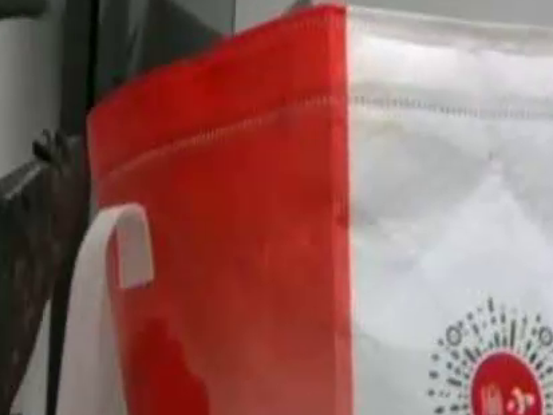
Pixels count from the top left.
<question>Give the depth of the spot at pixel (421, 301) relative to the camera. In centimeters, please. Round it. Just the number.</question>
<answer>19</answer>
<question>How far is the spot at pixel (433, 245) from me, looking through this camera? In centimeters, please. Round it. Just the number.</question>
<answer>20</answer>
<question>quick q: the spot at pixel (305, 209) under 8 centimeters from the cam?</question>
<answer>No</answer>
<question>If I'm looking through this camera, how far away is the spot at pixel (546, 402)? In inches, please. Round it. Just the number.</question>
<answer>7</answer>
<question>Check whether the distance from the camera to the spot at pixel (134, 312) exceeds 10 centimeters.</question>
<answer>Yes</answer>
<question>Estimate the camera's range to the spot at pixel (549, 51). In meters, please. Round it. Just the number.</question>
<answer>0.22</answer>
